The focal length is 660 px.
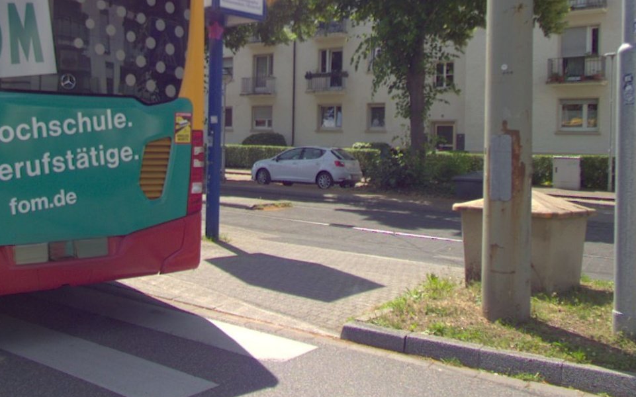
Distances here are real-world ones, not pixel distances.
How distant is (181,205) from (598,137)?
2614cm

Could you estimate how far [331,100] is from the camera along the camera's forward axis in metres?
35.0

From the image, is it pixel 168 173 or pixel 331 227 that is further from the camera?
pixel 331 227

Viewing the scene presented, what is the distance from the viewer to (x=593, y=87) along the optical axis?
92.3ft

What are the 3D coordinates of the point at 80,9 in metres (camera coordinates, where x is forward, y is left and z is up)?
(4.35, 1.66, 1.27)

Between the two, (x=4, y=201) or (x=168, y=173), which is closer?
(x=4, y=201)

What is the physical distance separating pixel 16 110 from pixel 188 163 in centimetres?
146

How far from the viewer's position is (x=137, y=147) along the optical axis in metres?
4.82

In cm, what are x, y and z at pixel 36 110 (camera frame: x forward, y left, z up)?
(425, 191, 57)

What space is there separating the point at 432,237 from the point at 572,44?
20.0 m

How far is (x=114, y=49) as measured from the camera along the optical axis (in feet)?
14.9

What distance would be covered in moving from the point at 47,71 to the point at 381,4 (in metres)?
15.3

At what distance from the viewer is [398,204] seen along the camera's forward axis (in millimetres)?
17137

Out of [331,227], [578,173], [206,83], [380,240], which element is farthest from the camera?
[578,173]

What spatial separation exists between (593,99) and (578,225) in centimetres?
2373

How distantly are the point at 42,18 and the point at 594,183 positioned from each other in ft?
76.9

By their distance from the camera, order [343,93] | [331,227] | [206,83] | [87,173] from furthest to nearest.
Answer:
[343,93] > [331,227] > [206,83] > [87,173]

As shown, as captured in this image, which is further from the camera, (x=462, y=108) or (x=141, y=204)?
(x=462, y=108)

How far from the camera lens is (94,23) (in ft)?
14.7

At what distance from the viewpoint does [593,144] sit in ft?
92.8

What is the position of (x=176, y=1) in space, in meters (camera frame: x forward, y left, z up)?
(4.97, 1.11, 1.49)

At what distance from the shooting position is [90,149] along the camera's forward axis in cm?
454

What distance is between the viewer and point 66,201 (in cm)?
444
